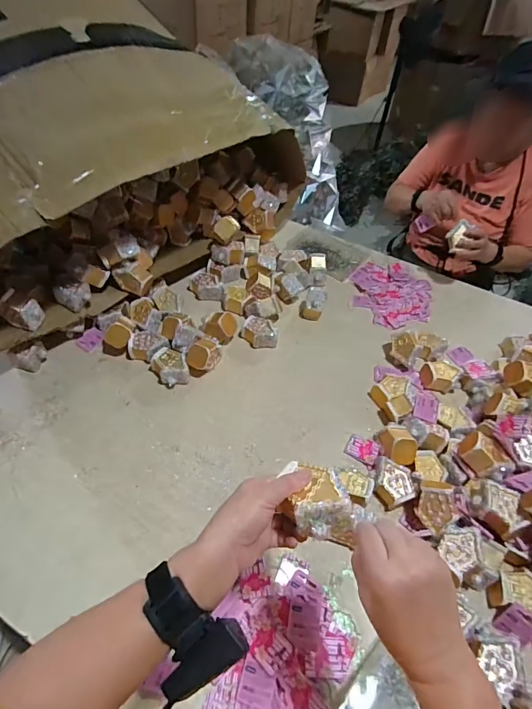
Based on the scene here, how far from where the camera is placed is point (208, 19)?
170.8 cm

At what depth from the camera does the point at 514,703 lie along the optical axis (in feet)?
1.746

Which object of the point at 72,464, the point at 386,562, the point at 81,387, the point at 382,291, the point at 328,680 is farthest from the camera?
the point at 382,291

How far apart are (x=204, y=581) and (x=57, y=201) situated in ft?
1.998

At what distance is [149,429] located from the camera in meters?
0.761

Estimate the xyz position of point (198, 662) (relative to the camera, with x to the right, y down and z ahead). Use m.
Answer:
(-0.057, 0.259, 0.326)

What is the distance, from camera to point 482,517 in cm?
63.2

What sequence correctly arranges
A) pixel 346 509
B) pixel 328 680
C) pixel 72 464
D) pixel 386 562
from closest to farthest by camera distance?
pixel 386 562, pixel 346 509, pixel 328 680, pixel 72 464

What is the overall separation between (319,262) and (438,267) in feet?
1.580

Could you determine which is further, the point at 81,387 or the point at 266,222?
the point at 266,222

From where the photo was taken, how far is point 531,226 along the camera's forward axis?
3.697 ft

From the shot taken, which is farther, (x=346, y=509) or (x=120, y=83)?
(x=120, y=83)

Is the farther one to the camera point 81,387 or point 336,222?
point 336,222

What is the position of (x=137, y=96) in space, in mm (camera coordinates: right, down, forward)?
(-249, -500, 748)

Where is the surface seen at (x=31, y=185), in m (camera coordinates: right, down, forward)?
(-0.384, -0.277, 0.633)

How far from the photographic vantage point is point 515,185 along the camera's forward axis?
1095mm

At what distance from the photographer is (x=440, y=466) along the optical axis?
2.349 ft

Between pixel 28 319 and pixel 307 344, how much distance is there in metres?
0.606

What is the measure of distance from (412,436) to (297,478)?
40.6 centimetres

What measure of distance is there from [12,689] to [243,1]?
239.9cm

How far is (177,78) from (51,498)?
2.842 ft

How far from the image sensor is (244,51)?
1.762 metres

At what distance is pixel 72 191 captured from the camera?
646 mm
